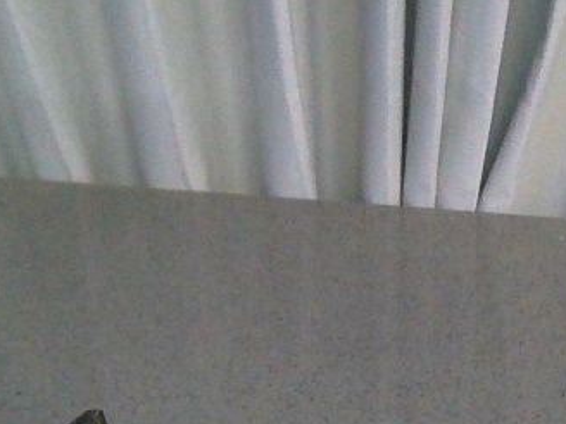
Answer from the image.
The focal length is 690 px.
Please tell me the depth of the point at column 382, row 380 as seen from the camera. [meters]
Approx. 0.448m
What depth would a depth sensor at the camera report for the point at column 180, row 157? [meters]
Approx. 0.739m
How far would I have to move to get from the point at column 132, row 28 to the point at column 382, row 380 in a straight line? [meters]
Approx. 0.423m
